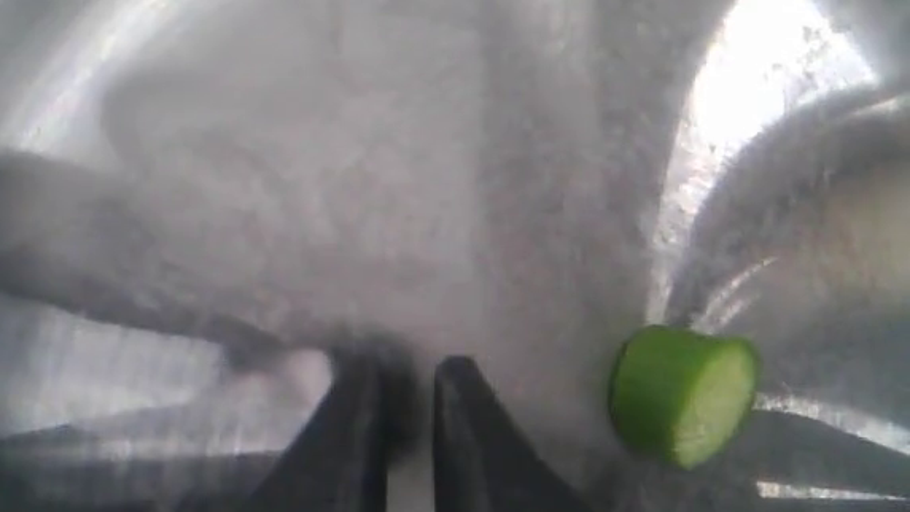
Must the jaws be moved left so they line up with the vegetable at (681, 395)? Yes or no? No.
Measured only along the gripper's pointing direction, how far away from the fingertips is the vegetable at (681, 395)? Approximately 0.4 in.
